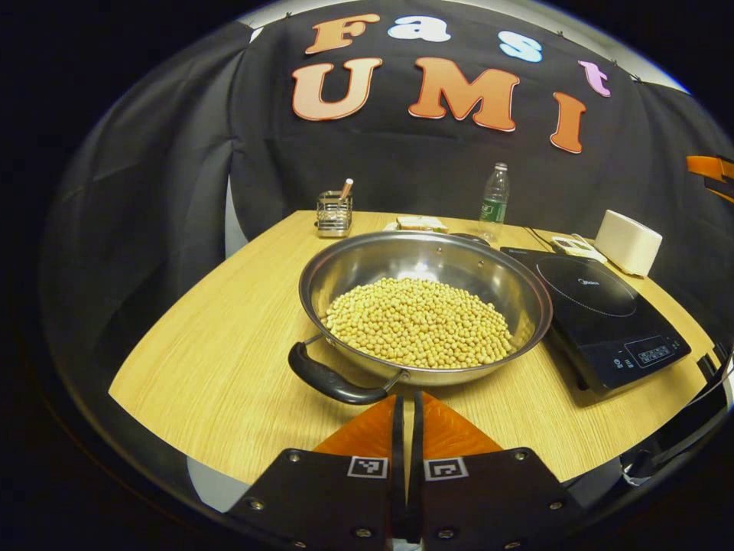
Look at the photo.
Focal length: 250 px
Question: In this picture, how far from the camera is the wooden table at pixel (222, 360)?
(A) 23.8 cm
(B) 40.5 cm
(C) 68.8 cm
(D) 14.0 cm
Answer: (A)

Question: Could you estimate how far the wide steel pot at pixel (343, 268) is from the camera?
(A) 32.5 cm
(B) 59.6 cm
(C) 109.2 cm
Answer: (A)

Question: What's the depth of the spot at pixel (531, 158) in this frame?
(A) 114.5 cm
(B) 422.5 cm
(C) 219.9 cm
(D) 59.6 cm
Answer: (D)

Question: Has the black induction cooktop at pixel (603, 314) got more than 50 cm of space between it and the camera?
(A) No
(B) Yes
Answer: (A)

